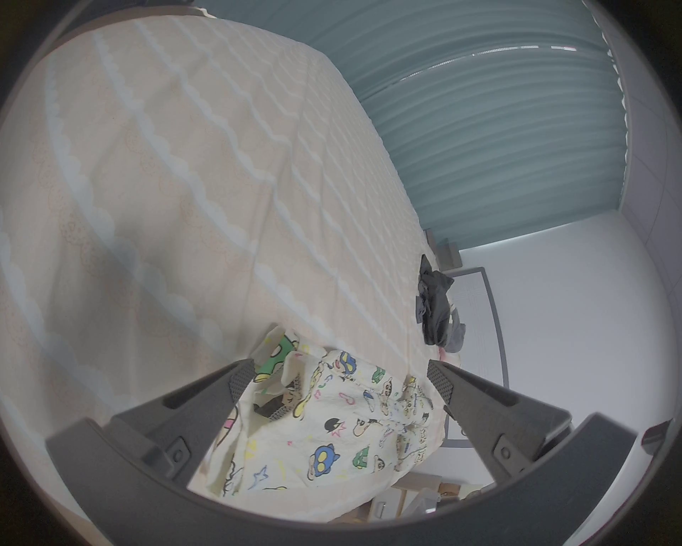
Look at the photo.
distance camera to point (282, 307) (centimetres): 18
depth order point (324, 397) vs point (354, 276) - farther: point (354, 276)
point (326, 168) depth value (centimetres): 32
closer: point (452, 205) or point (332, 336): point (332, 336)
point (361, 285) observed depth (centimetres): 33
